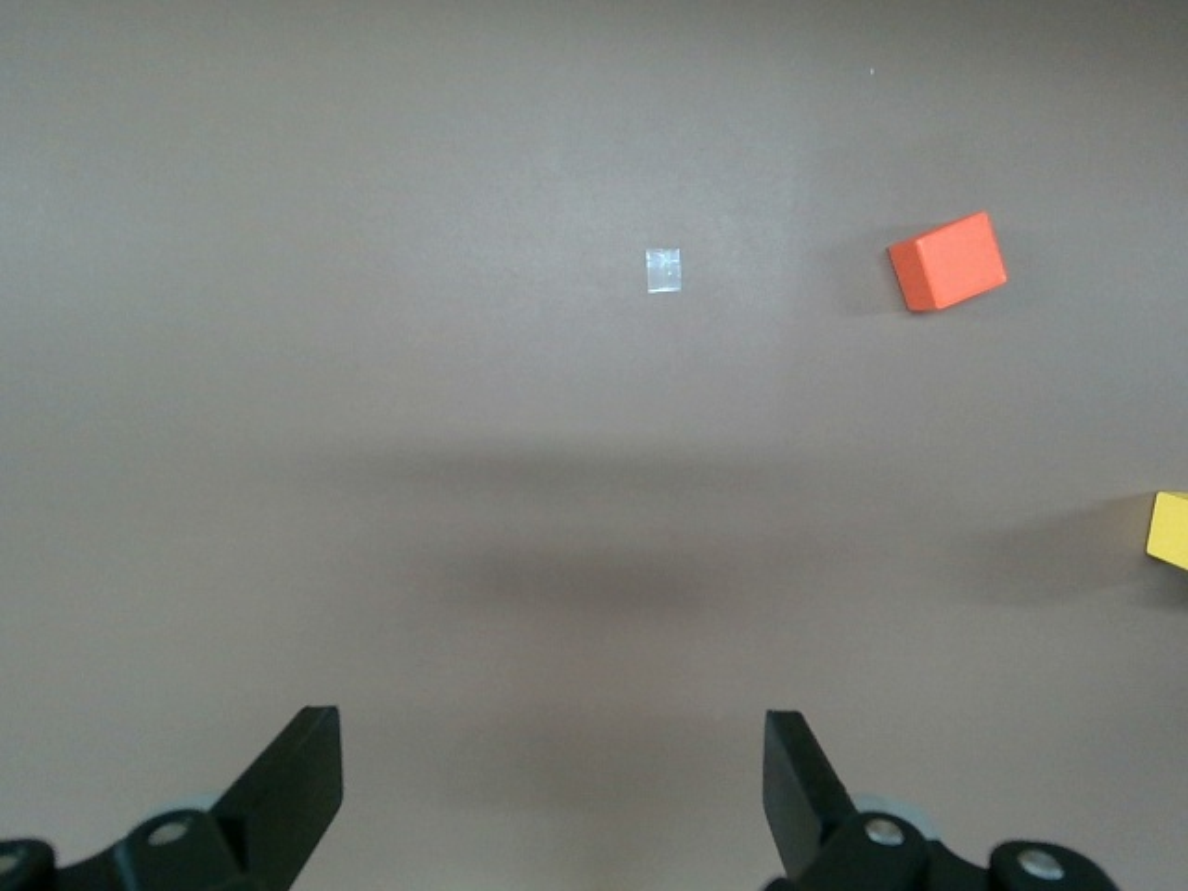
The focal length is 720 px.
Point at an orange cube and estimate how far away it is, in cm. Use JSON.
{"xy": [951, 264], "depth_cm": 46.5}
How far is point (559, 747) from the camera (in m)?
0.587
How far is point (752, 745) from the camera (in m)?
0.582
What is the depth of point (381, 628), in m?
0.569
